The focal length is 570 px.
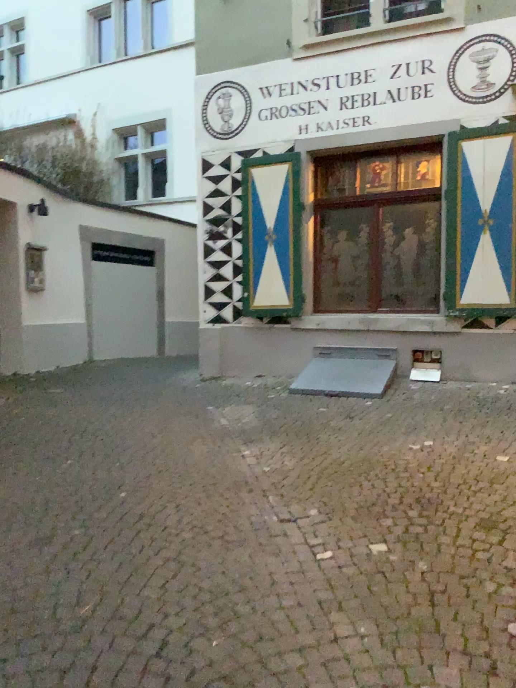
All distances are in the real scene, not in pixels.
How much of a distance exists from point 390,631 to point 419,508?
111 cm

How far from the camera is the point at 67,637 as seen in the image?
194cm

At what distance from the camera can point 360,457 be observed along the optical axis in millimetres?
3973

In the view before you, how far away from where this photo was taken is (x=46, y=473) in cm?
356

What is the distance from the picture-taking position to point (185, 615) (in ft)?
6.91

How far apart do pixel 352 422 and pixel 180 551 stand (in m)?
2.56

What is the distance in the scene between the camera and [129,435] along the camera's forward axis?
4.52 m

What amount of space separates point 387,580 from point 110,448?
7.80ft

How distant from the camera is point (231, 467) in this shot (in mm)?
3873

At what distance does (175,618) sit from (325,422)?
3.02 m

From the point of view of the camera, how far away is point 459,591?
2.30m

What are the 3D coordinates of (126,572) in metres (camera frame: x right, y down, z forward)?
(-0.55, 0.99, 2.39)

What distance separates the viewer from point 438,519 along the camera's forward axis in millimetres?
2945

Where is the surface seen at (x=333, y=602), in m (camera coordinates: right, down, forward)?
(0.30, 1.05, 2.25)

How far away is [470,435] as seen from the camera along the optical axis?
4.22 metres

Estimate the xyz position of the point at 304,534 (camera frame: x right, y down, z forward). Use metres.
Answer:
(0.23, 0.99, 2.84)

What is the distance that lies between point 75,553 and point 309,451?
2045mm
